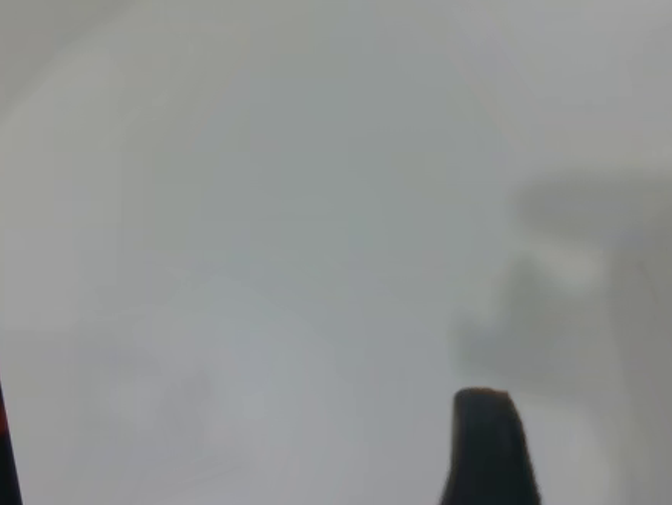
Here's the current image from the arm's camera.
the spot at (x=493, y=88) camera depth (centimeters): 49.4
depth of the spot at (x=100, y=347) (centimeters): 57.5
the spot at (x=85, y=257) distance to camera (centimeters): 58.0
the spot at (x=411, y=71) depth value (centimeters): 50.9
distance between the spot at (x=85, y=257) and the spot at (x=493, y=88) (centimeters): 26.7
